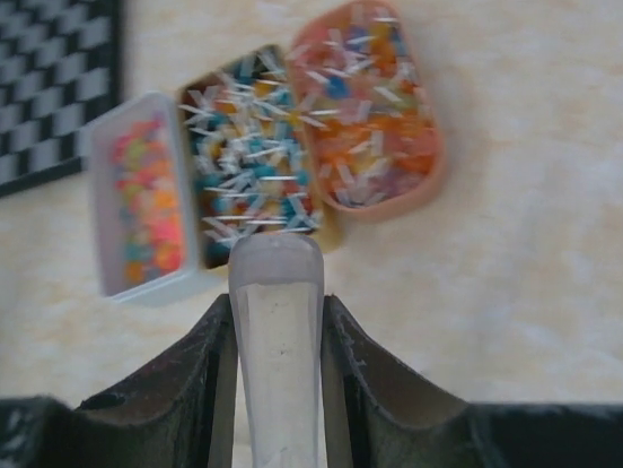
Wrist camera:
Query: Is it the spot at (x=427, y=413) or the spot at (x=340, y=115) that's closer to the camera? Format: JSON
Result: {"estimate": "spot at (x=427, y=413)"}
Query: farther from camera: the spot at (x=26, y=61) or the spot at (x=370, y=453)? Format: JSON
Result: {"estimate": "spot at (x=26, y=61)"}
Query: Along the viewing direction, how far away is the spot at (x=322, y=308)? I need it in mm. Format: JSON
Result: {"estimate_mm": 137}
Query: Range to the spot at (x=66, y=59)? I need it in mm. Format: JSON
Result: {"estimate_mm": 595}
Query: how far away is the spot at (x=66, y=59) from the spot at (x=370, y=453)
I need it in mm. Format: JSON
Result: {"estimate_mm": 670}
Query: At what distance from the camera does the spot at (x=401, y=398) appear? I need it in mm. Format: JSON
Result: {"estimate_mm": 75}
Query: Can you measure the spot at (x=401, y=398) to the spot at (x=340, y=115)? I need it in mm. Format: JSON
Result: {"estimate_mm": 362}
